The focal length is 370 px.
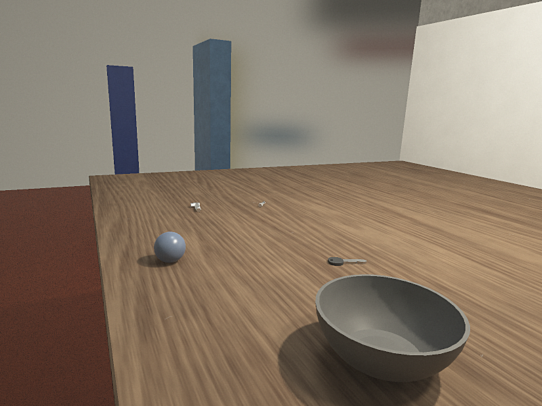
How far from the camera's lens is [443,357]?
0.24m

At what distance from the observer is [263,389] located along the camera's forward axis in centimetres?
26.4

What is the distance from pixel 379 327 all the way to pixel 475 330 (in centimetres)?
9.5

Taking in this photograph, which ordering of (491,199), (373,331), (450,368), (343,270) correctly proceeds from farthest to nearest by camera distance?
1. (491,199)
2. (343,270)
3. (373,331)
4. (450,368)

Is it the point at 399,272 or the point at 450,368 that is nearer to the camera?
the point at 450,368

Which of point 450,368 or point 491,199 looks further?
point 491,199

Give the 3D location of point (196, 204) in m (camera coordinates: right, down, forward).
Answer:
(-0.141, 0.002, 0.694)

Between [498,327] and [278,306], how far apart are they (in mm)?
211

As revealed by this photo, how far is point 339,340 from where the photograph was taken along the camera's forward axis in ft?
0.85

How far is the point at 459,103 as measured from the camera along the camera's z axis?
1182 mm

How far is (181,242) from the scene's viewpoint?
45.3 centimetres

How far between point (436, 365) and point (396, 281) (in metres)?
0.10

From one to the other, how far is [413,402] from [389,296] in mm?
99

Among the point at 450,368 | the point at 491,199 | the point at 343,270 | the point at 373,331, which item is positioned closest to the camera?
the point at 450,368

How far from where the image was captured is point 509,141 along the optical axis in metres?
1.05

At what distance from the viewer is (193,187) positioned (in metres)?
0.86

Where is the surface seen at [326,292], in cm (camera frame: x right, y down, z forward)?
(4.8, 7.8, 32.1)

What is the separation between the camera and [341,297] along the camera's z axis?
33.6cm

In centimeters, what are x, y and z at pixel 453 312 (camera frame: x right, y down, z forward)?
(14.6, 8.8, 29.6)

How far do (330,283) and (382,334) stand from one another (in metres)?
0.06

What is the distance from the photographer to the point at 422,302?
32.6cm

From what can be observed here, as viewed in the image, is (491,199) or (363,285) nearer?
(363,285)

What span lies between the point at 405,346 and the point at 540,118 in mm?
960
